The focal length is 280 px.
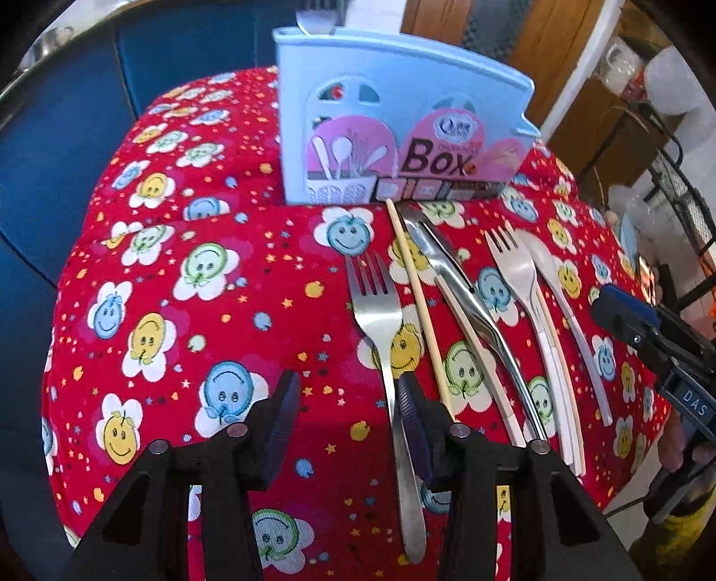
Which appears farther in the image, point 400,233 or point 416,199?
point 416,199

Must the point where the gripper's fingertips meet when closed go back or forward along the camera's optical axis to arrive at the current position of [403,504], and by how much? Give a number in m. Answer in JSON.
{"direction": "back", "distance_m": 0.028}

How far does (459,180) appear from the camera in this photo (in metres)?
0.175

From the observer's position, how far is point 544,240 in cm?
18.6

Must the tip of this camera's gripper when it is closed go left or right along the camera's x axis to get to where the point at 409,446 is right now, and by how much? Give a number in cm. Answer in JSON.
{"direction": "right", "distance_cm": 2.2}

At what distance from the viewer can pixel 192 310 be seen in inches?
5.14

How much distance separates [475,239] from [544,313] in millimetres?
69

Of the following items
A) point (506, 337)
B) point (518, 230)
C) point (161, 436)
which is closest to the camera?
point (161, 436)

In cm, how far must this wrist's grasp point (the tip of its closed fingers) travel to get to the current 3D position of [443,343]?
5.2

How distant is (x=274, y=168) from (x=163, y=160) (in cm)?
10.9

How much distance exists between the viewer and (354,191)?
6.59 inches

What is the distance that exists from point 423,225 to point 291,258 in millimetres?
85

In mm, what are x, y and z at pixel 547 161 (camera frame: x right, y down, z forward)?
(260, -193, 261)

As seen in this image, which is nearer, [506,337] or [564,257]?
[506,337]

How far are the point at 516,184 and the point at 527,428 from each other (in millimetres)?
249

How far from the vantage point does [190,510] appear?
3.52 inches

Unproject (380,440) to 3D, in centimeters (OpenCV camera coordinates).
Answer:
(1.3, 6.3, 11.8)

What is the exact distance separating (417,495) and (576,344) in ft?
0.495

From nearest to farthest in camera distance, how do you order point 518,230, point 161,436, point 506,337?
1. point 161,436
2. point 506,337
3. point 518,230

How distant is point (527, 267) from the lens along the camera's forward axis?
152 millimetres

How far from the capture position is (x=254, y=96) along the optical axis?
23.6 cm

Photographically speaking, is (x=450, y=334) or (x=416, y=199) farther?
(x=416, y=199)

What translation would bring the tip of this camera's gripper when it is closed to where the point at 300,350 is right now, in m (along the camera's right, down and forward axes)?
(-0.025, -0.014, 0.001)

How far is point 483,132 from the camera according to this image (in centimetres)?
13.6

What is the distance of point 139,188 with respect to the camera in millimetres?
163

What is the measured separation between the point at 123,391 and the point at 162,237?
101 millimetres

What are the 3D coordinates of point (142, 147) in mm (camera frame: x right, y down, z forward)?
(-210, -160, 183)
